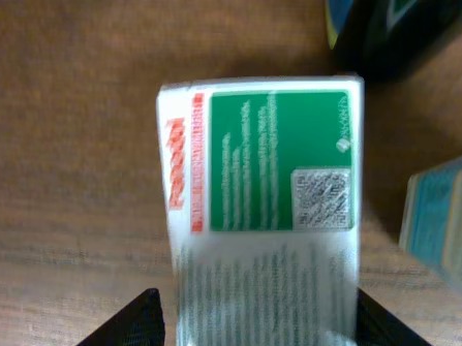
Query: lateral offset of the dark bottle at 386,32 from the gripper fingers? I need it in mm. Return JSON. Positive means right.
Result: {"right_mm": 30}
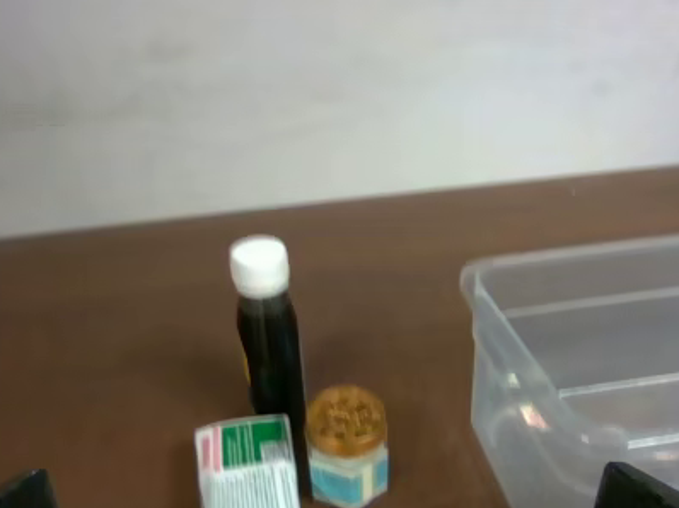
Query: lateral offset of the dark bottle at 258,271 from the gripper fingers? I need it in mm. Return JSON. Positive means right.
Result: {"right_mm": -36}
